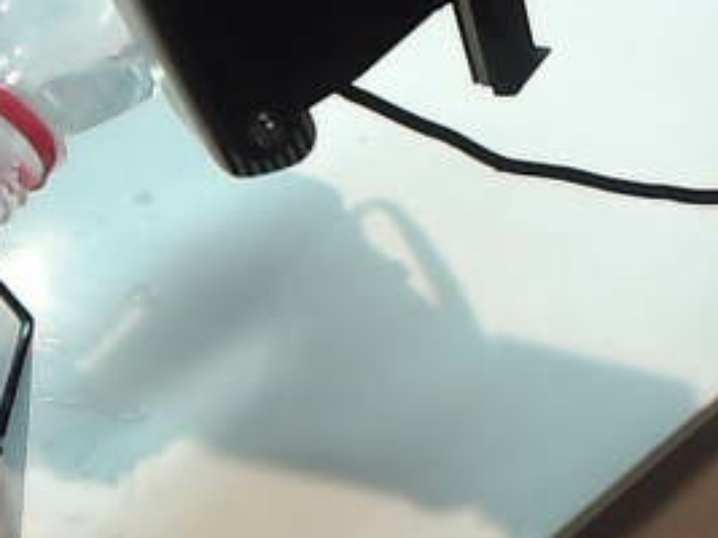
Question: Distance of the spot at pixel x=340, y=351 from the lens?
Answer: 0.391 m

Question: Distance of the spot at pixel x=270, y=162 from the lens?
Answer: 0.256 m

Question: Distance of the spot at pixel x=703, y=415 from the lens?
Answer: 0.403 m

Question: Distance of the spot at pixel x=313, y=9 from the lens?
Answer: 0.245 m

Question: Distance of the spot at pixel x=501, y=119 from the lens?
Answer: 0.473 m

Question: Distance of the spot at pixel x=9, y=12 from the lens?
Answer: 0.246 m

